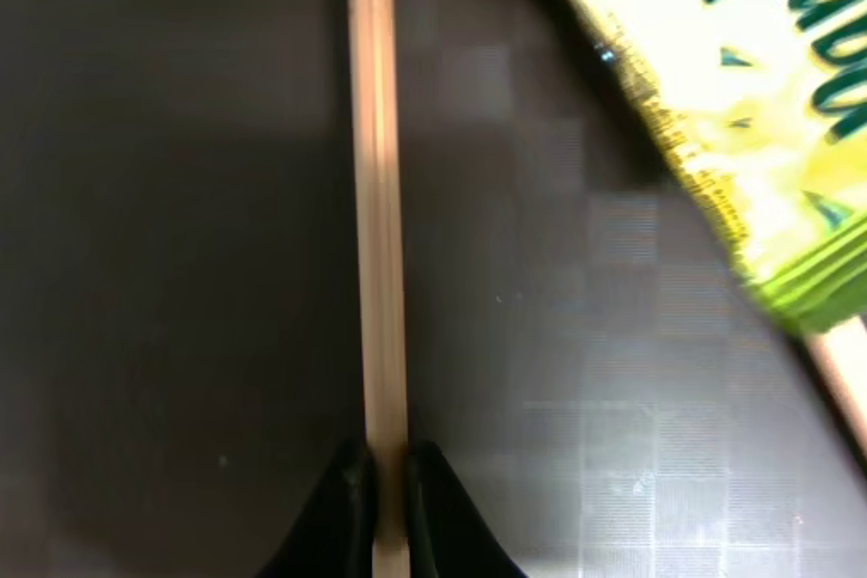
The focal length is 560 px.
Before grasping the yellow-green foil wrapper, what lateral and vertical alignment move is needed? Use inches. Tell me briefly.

Move 2.0 inches right and 2.6 inches up to align with the yellow-green foil wrapper.

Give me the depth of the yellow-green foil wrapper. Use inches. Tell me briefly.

Maybe 2.9 inches.

